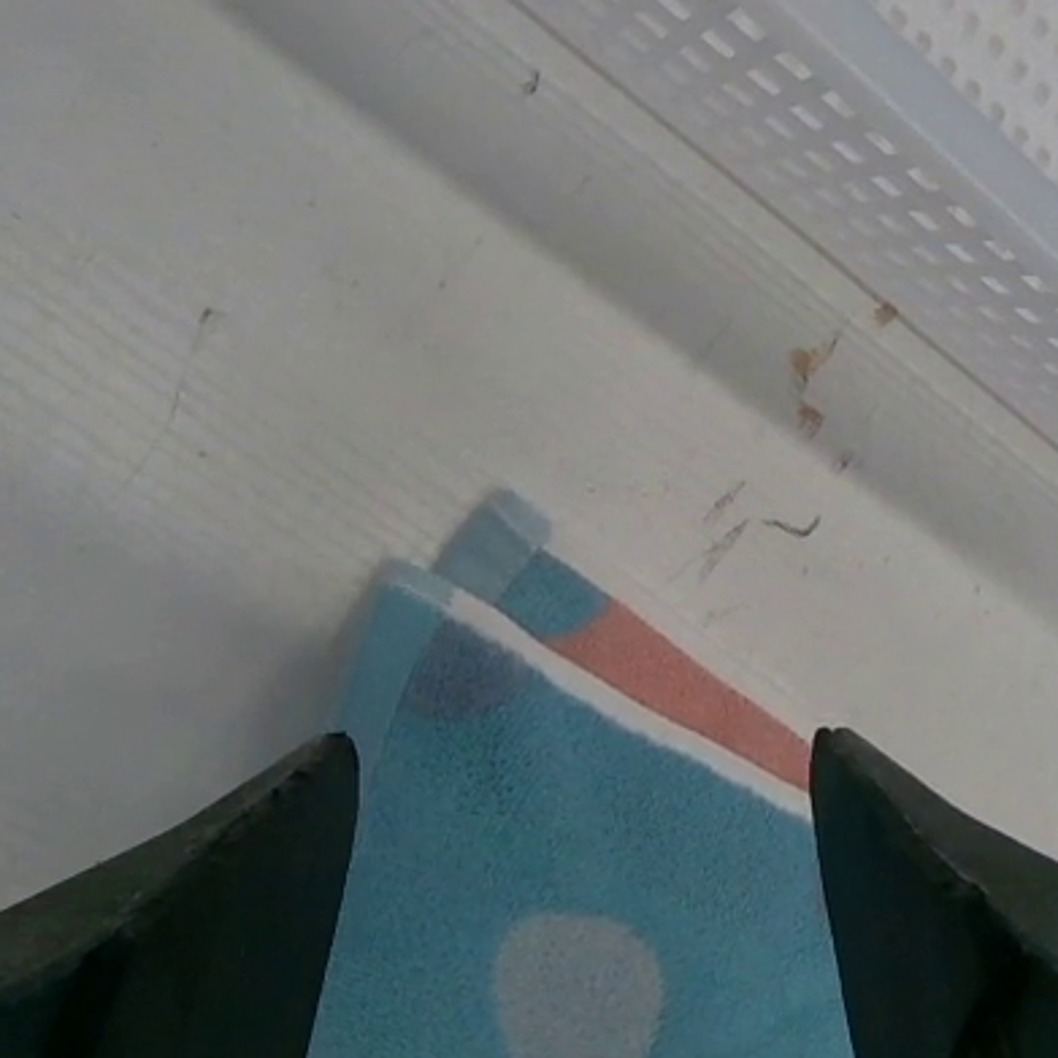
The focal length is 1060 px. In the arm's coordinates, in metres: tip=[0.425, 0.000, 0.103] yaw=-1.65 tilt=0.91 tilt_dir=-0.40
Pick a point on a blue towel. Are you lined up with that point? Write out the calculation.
Blue towel: at (583, 1010)
Where the gripper would land if lowered straight down: (445, 689)
Gap right in the image ≈ 0.033 m
Gap up in the image ≈ -0.077 m
Image right, in the arm's axes = (cos(yaw), sin(yaw)) = (cos(-1.65), sin(-1.65)) = (-0.079, -0.997)
Image up, in the arm's axes = (-sin(yaw), cos(yaw)) = (0.997, -0.079)
Move = gap right · image right + gap up · image up = 0.033 · (-0.079, -0.997) + (-0.077) · (0.997, -0.079) = (-0.079, -0.027) m
Goal = tip + move = (0.425, 0.000) + (-0.079, -0.027) = (0.346, -0.027) m
Distance to move = √((-0.079)² + (-0.027)²) = 0.083 m
Lined up (within 0.02 m)? 0.083 ≥ 0.02, so no
